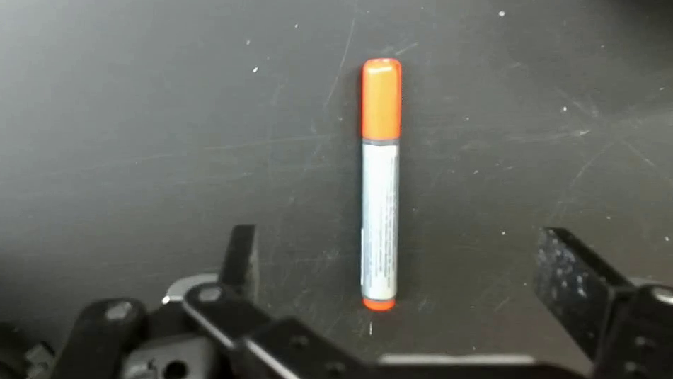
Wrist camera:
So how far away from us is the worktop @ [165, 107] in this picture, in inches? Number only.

9.8

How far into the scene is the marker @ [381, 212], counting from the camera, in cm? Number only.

26.2

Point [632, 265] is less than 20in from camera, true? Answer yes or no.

yes

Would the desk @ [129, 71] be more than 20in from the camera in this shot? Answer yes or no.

no

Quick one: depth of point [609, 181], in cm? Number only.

28.8

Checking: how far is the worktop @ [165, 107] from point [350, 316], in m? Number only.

0.152

